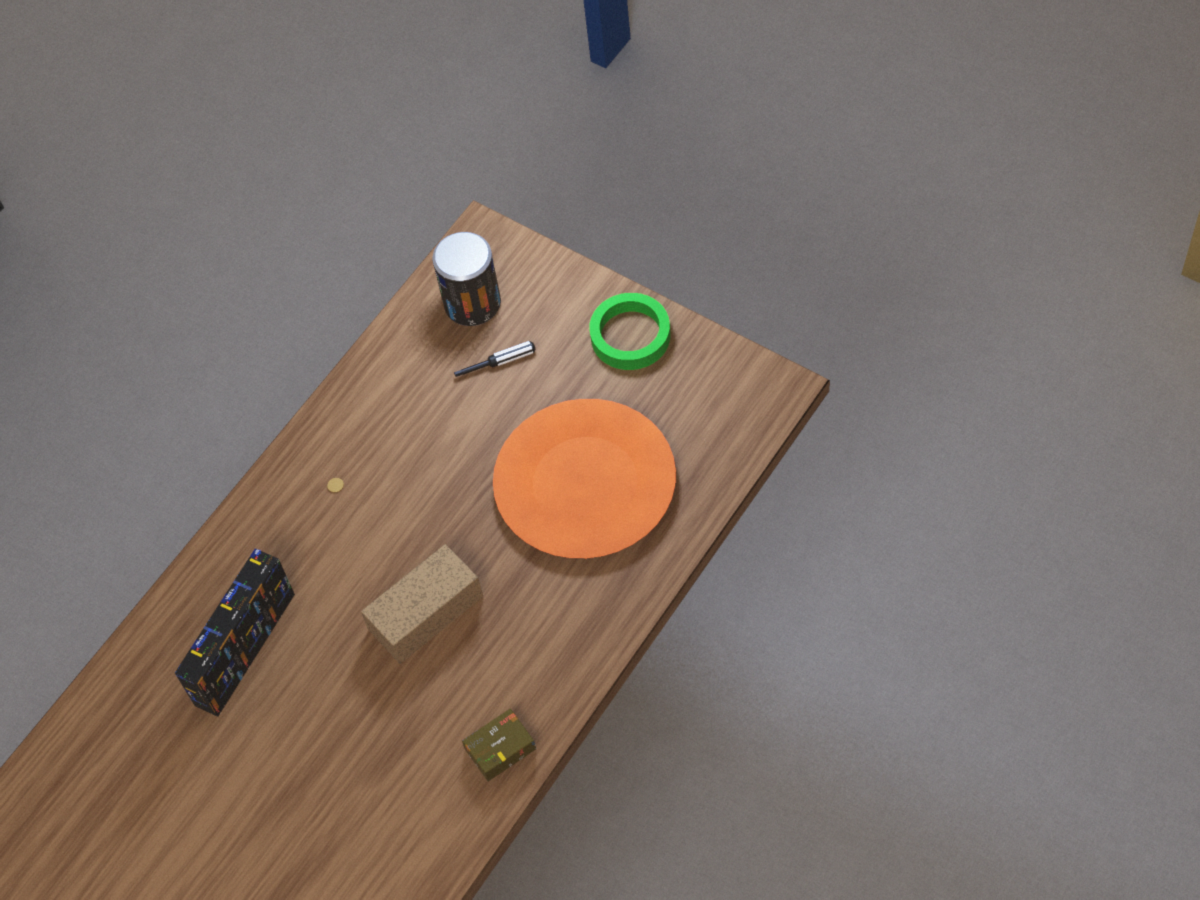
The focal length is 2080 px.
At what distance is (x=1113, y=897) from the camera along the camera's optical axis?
3.191m

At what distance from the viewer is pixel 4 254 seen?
3978 mm

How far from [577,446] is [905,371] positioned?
50.29 inches

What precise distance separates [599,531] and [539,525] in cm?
7.3

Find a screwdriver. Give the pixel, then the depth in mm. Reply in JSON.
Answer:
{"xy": [501, 357], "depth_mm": 2620}

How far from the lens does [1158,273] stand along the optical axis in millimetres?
3759

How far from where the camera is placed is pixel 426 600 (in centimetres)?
241.5

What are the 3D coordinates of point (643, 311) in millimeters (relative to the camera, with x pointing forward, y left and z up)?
(2652, -55, 177)

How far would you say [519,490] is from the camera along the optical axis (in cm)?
252.8

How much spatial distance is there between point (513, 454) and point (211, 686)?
464 millimetres

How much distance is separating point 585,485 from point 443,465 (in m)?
0.180

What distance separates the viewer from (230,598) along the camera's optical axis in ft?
7.828

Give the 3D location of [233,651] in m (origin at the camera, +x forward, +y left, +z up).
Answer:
(2.388, 0.421, -0.231)

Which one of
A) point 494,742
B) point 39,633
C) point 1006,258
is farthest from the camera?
point 1006,258

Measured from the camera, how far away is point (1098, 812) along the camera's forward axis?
10.698 feet

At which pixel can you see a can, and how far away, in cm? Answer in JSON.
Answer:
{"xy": [467, 278], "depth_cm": 257.4}

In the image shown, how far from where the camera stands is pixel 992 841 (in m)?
3.250

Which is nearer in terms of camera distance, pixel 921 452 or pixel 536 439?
pixel 536 439

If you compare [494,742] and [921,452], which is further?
[921,452]
